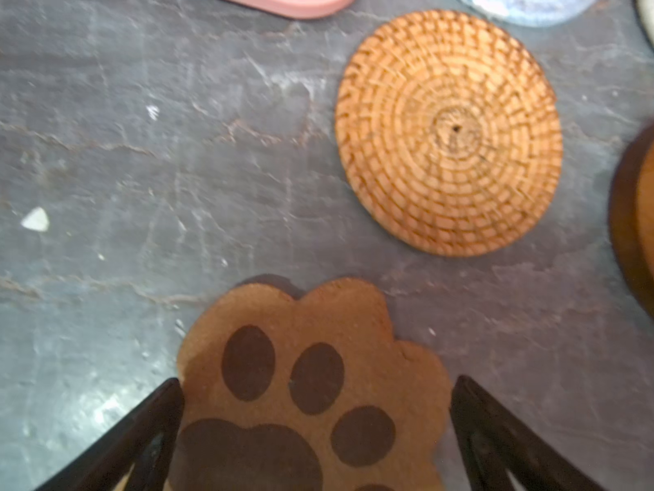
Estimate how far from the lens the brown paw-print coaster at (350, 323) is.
Its depth is about 11.1 cm.
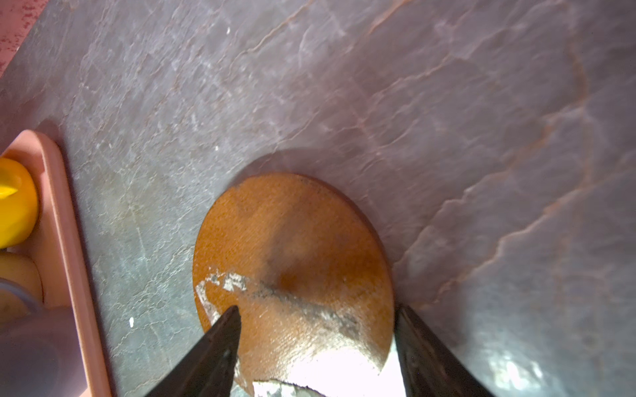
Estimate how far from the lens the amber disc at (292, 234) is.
Its depth is about 10.3 cm.
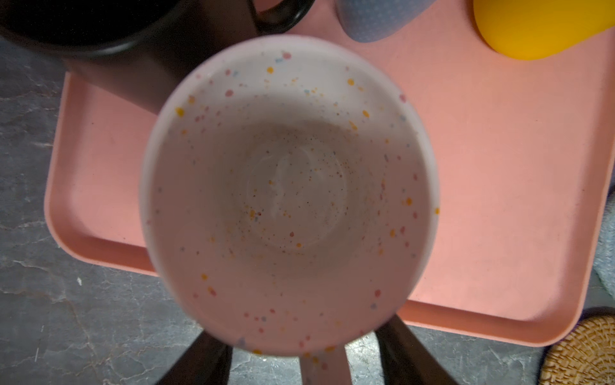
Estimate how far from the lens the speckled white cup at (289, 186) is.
Its depth is about 14.7 cm.
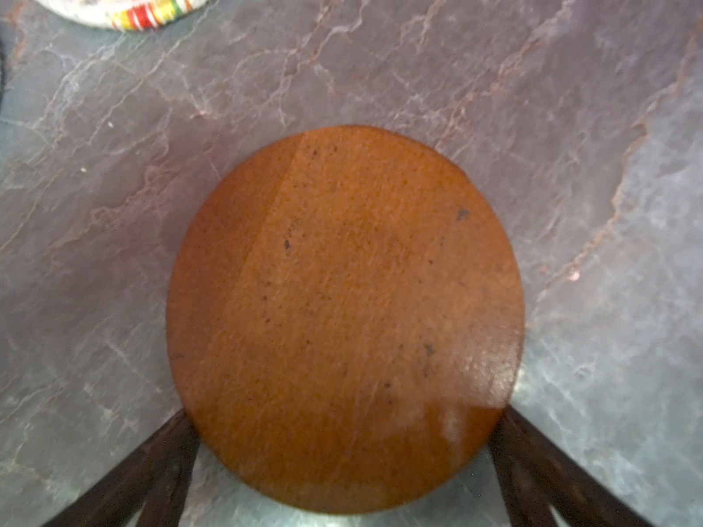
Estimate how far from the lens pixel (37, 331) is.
Its depth is about 9.9 cm.
